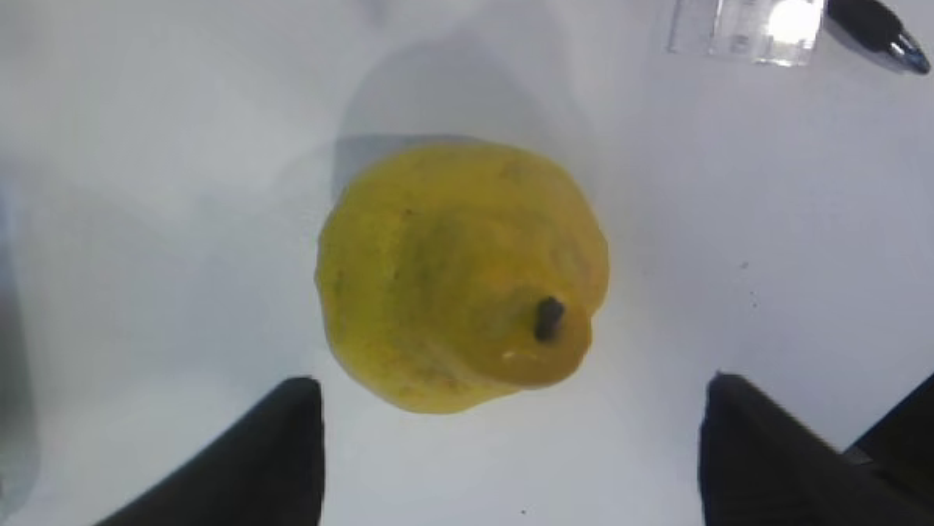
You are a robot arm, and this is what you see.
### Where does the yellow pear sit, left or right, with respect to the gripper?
left

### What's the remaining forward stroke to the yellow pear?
1.4 inches

